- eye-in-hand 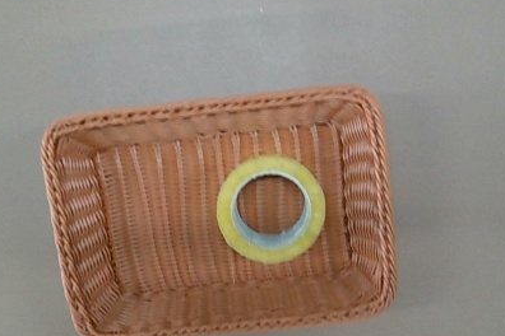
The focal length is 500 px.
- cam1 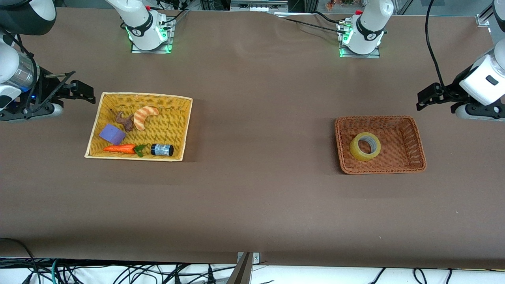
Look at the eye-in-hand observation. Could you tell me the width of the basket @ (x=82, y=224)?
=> About 9.3 inches.
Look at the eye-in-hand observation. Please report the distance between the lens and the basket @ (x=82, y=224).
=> About 20.1 inches.
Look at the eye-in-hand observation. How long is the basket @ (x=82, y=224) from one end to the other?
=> About 13.0 inches.
